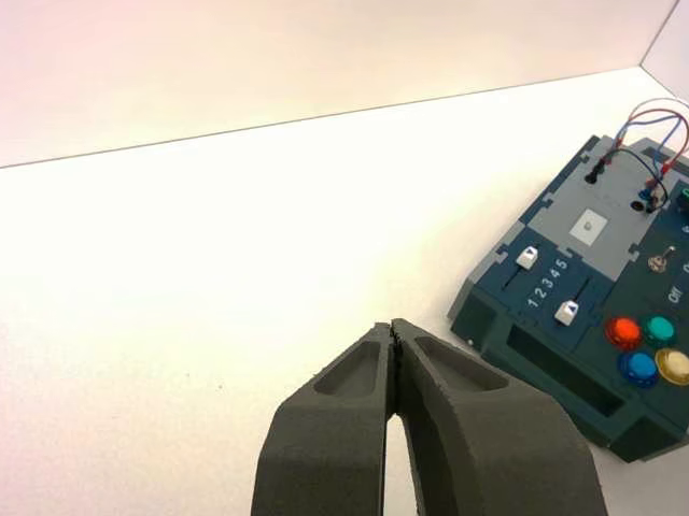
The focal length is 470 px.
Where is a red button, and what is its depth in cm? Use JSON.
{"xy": [622, 331], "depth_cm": 39.6}
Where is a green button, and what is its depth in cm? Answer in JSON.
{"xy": [659, 329], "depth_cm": 40.0}
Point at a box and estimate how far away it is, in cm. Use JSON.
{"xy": [540, 366], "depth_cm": 40.2}
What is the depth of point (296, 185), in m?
0.58
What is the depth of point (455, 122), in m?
0.68
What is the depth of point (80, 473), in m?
0.38
